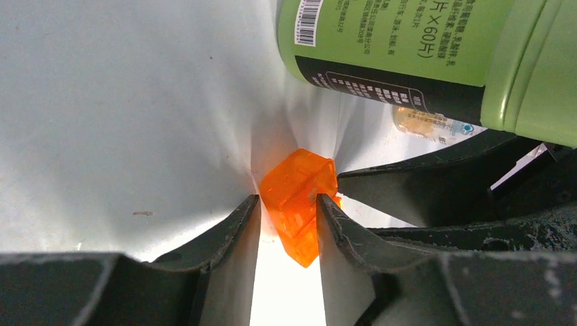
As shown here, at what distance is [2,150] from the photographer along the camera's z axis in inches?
3.03

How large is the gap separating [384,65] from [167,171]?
0.086 metres

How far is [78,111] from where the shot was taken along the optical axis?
0.086 meters

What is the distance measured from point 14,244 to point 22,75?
4.9 centimetres

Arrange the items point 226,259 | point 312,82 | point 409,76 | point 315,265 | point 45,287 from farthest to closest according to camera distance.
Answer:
point 315,265
point 312,82
point 409,76
point 226,259
point 45,287

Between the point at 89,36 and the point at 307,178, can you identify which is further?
the point at 307,178

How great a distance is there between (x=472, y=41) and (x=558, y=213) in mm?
85

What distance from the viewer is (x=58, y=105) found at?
0.082m

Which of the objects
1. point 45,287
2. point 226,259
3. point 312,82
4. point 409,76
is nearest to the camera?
point 45,287

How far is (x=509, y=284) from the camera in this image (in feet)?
0.104

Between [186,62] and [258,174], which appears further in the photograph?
[258,174]

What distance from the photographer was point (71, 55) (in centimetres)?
8.0

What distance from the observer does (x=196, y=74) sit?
4.23 inches

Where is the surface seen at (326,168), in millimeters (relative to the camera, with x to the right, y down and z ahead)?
(20, 3, 156)

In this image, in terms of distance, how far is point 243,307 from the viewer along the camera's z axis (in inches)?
3.80

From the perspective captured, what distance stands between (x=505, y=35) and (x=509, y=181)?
0.122 metres

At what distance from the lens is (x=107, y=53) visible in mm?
86

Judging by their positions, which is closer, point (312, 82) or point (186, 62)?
point (186, 62)

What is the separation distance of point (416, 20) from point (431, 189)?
123 mm

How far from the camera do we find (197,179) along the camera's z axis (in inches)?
4.86

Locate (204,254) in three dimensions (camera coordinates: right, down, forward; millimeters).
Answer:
(-21, 23, 75)

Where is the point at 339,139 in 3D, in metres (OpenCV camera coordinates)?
(0.032, -0.015, 0.189)

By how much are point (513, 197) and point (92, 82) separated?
193mm
